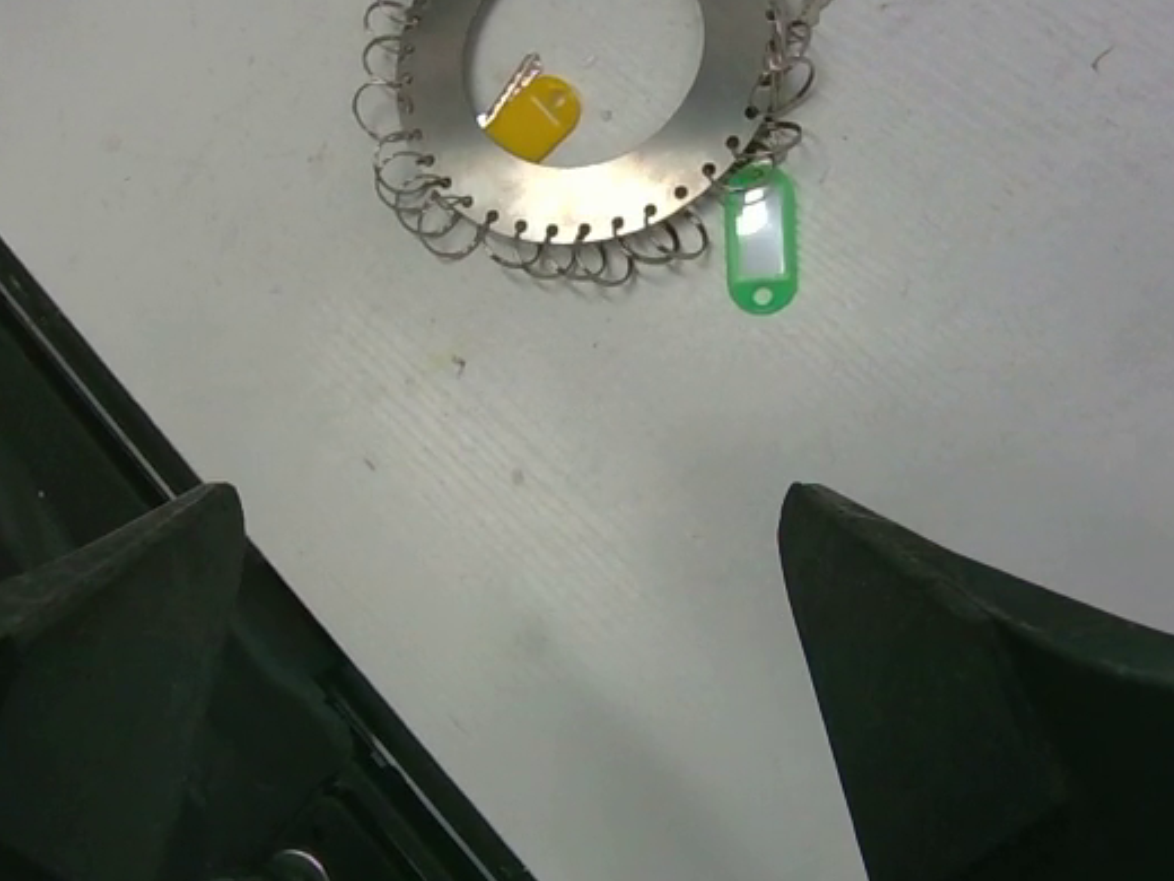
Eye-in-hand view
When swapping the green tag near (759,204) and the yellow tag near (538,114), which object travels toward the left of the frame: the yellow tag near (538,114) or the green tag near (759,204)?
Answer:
the green tag
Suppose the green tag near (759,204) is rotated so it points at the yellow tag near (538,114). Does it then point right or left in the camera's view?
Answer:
left
